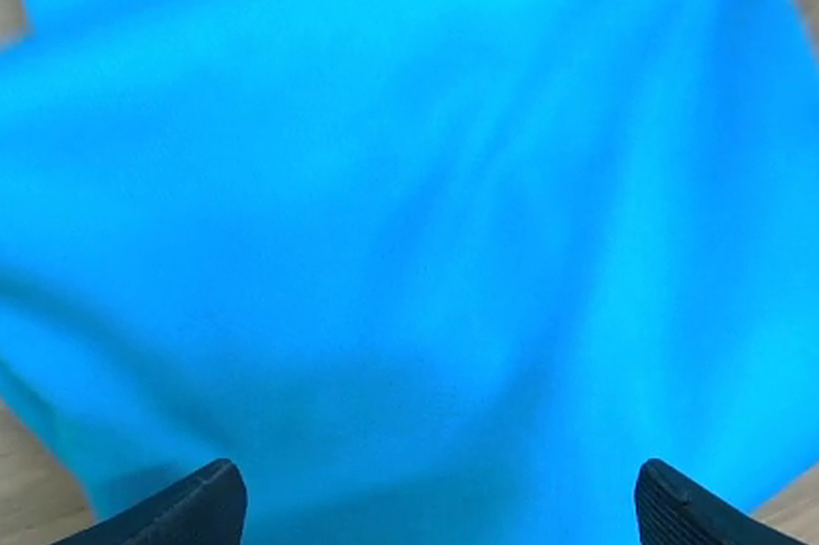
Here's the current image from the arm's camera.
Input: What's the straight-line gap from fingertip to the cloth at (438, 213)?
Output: 0.066 metres
